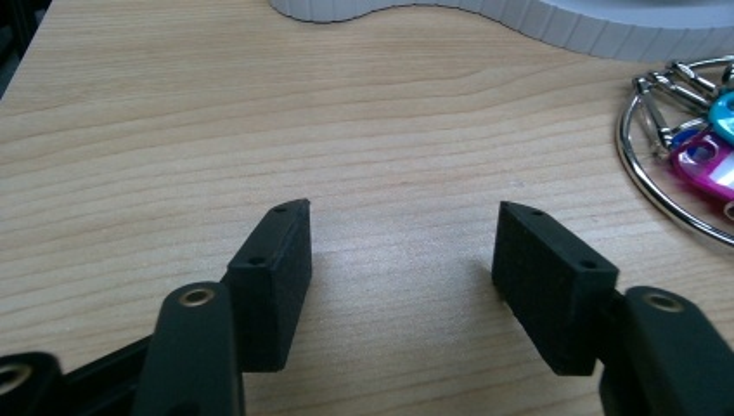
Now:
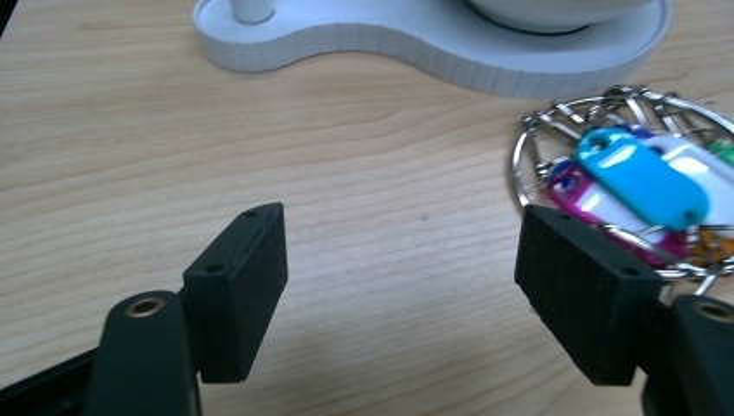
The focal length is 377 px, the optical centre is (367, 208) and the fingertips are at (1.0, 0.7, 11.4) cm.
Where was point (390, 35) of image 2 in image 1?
out of view
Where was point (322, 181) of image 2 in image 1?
[401, 138]
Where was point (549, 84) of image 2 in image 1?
[664, 42]
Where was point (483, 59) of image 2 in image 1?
[588, 12]
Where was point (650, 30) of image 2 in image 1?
out of view
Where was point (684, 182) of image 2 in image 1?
out of view
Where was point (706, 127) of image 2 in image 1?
out of view
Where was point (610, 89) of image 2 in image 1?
out of view
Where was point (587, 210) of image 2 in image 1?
[726, 184]
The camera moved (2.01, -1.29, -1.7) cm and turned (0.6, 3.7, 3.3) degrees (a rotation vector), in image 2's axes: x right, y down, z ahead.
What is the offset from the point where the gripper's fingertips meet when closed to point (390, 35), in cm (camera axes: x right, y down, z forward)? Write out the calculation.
In image 1: out of view, so can't triangulate
Depth ~ 18.6 cm
Right of the camera = (x - centre x) * depth / focal length = (390 - 367) * 18.6 / 377 = 1.1 cm
Down from the camera = (y - centre y) * depth / focal length = (35 - 208) * 18.6 / 377 = -8.5 cm
From the fingertips = (right, down, depth) - fingertips = (1.1, -8.5, 18.6) - (1.0, 0.7, 11.4) = (0.1, -9.2, 7.2) cm
Between the fingers? no
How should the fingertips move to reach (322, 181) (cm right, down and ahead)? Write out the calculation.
In image 1: (401, 138)
Lens distortion: small
With the camera's turn undone = (401, 138) rotated by (-0.6, -3.7, -3.3) degrees = (373, 141)
Parallax in x = 373 - 322 = 51 px
Pixels from centre = 373 - 367 = 6 px
Depth = (focal length * move right - pixels from centre * move ahead) / parallax = (377 * 2.01 - 6 * (-1.7)) / 51 = (757.77 - (-10.2)) / 51 = 767.97 / 51 = 15.1 cm
Right of the camera = (x - centre x) * depth / focal length = (322 - 367) * 15.1 / 377 = -1.8 cm
Down from the camera = (y - centre y) * depth / focal length = (181 - 208) * 15.1 / 377 = -1.1 cm
From the fingertips = (right, down, depth) - fingertips = (-1.8, -1.1, 15.1) - (1.0, 0.7, 11.4) = (-2.8, -1.8, 3.7) cm
Between the fingers? no
